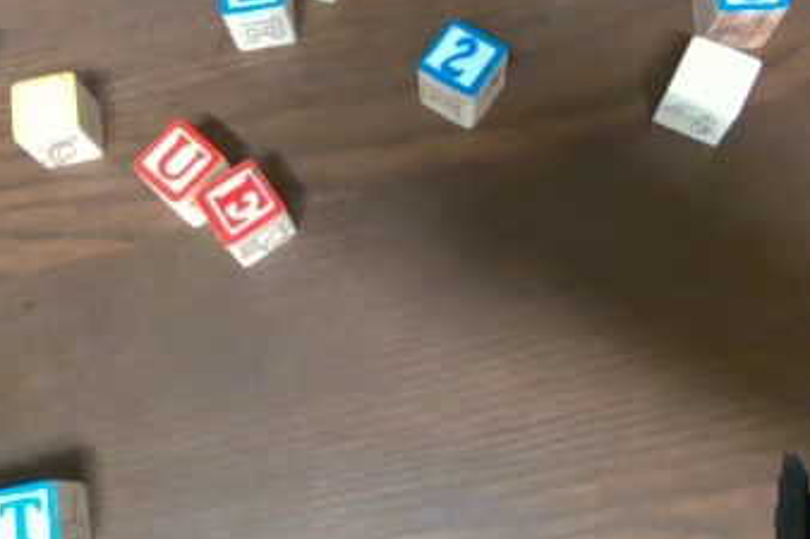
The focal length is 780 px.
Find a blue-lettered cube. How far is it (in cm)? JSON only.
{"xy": [34, 511], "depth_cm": 30.4}
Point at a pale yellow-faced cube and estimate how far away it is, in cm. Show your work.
Location: (56, 113)
Edges: (12, 128), (99, 113)
Apparent span = sqrt((99 - 12)^2 + (128 - 113)^2) = 88 px
Physical span ≈ 3.9 cm
Distance = focal length * physical span / apparent span = 780 * 3.9 / 88 = 34.6 cm
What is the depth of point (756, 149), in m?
0.348
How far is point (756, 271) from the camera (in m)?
0.334
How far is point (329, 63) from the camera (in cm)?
37.9
